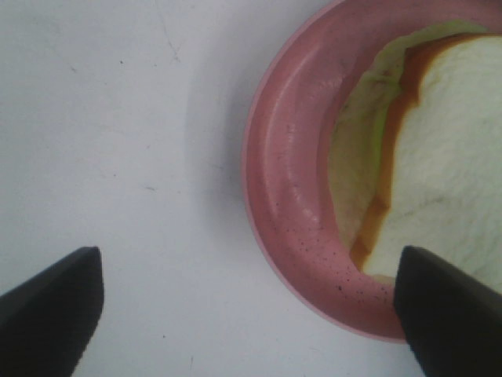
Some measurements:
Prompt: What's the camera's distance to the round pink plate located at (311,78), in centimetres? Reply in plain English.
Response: The camera depth at the round pink plate located at (311,78) is 23.7 cm.

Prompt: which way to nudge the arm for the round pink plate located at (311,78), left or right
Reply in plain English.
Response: Relative to the gripper, the round pink plate located at (311,78) is on the right.

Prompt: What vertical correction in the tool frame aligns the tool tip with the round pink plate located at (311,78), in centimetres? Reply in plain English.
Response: According to the wrist camera, the round pink plate located at (311,78) sits relative to the claw's center line at 4.2 cm up.

